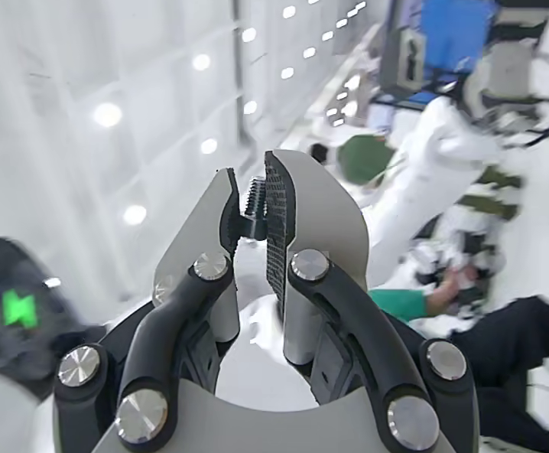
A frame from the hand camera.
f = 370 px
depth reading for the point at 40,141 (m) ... 2.49
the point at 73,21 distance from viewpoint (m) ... 2.61
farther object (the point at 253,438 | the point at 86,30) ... point at 86,30
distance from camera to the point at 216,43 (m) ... 3.88
